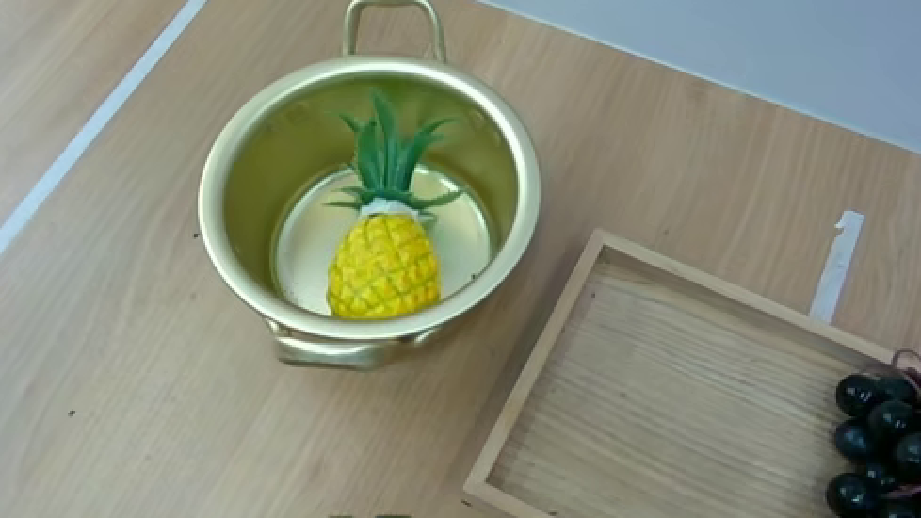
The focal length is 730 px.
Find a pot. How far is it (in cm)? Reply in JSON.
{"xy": [275, 172], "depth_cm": 40.1}
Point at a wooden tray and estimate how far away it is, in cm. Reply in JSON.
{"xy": [660, 441], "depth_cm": 36.7}
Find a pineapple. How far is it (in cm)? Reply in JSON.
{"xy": [383, 275], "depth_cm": 34.8}
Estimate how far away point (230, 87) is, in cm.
47.4
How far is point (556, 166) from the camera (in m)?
0.44
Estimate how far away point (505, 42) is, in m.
0.48
